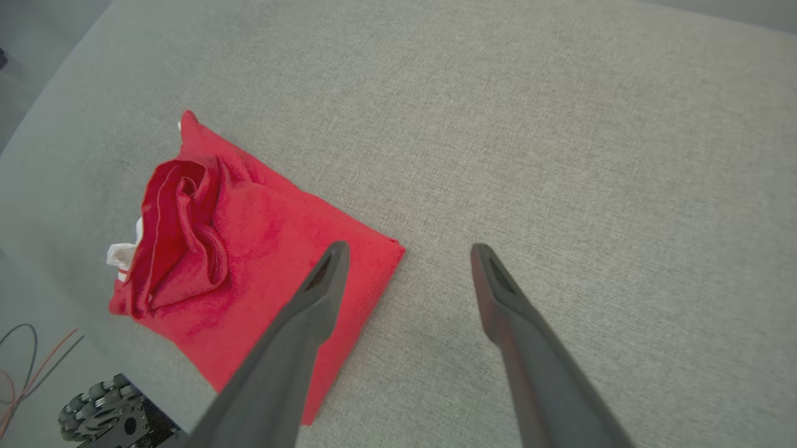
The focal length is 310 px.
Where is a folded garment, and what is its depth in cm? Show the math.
Position in the image: (249, 268)
Edge pixels: (194, 365), (293, 184)
Size in pixels = √((293 − 194)² + (365 − 184)²) = 206 px
Actual size ≈ 14.7 cm
Depth = focal length × actual size / size in pixels = 310 × 14.7 / 206 = 22.1 cm
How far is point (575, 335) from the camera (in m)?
0.18
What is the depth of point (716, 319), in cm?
17.2
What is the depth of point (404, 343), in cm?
20.6
